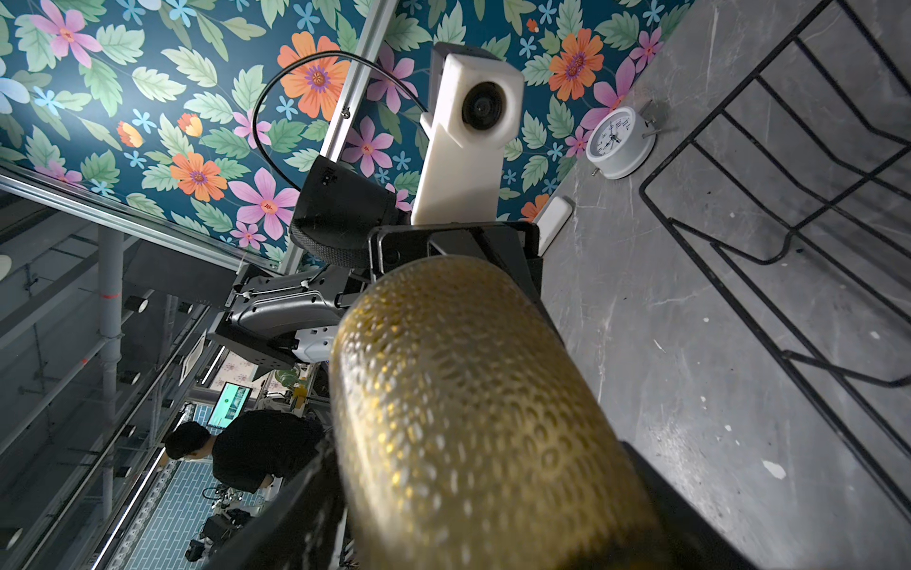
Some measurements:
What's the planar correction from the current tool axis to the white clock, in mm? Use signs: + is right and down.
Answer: (202, -41)
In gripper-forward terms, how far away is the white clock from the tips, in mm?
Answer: 400
